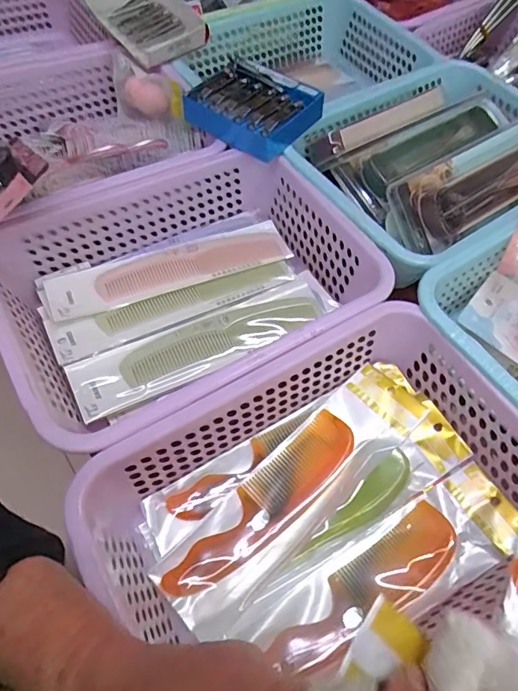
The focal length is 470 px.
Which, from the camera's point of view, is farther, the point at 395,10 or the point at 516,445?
the point at 395,10

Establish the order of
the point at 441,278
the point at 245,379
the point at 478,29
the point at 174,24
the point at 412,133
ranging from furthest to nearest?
the point at 478,29
the point at 174,24
the point at 412,133
the point at 441,278
the point at 245,379

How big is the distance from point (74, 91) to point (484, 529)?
69.7 centimetres

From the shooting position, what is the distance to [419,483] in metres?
0.416

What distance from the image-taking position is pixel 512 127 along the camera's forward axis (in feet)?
1.763

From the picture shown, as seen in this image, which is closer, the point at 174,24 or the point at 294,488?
the point at 294,488

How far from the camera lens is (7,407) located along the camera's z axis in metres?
1.281

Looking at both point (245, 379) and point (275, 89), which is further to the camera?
point (275, 89)

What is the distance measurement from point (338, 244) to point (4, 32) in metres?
0.693

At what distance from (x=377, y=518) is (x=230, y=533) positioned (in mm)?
126

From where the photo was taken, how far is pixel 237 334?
0.463m

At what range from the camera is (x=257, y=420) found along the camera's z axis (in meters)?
0.409

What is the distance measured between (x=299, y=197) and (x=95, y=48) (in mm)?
359

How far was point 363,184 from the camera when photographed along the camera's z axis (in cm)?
53.4

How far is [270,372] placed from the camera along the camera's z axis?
381mm

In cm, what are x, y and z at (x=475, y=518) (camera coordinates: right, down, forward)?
(18.4, 14.7, 40.1)

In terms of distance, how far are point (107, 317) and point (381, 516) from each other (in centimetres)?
31.4

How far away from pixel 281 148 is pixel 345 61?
0.369 m

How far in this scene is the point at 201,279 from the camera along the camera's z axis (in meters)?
0.497

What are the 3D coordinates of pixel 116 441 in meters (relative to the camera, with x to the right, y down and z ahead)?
(-0.104, 0.070, 0.345)

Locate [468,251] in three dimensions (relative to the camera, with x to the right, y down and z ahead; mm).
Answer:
(206, -93, 461)

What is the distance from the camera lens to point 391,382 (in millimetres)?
447

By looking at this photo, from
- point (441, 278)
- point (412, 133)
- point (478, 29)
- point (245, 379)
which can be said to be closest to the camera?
point (245, 379)
